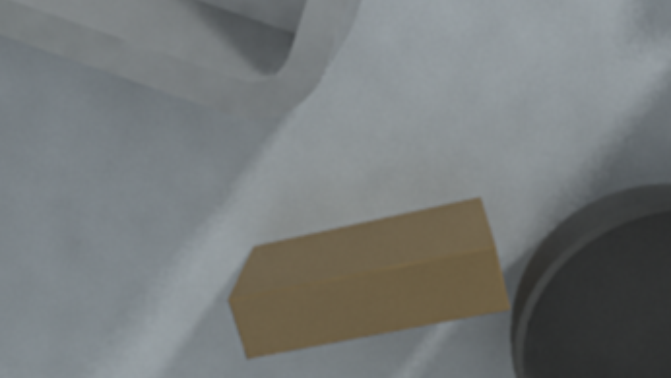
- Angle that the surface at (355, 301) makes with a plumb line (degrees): 90
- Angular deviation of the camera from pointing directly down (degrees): 18
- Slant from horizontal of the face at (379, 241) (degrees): 90
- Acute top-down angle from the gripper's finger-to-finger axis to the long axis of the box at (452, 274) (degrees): 15
